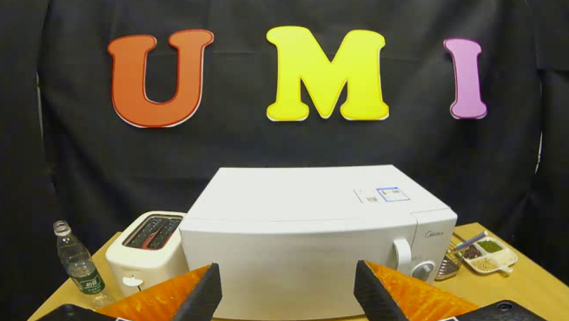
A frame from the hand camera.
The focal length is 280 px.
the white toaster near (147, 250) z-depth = 395 mm.
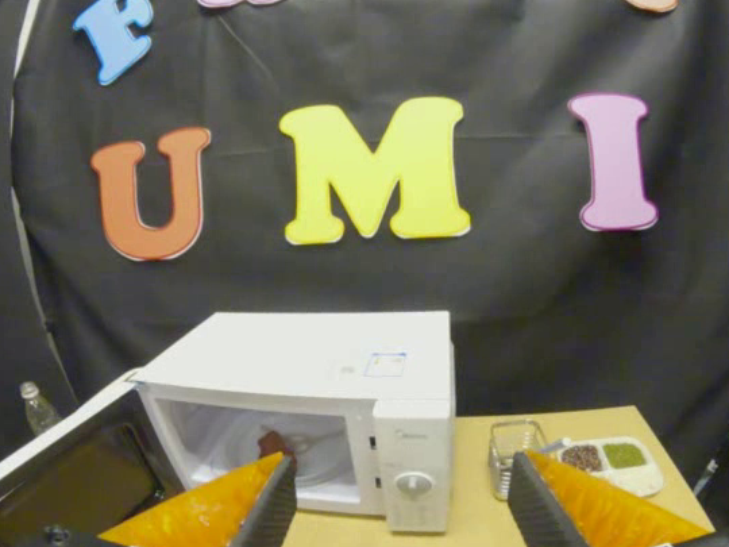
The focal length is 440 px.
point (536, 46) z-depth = 730 mm.
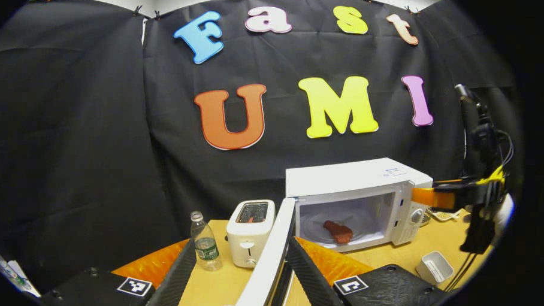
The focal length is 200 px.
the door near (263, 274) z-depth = 184 mm.
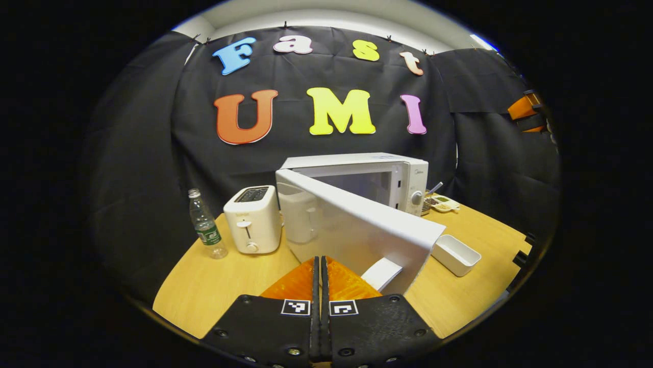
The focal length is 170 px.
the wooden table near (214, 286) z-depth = 238 mm.
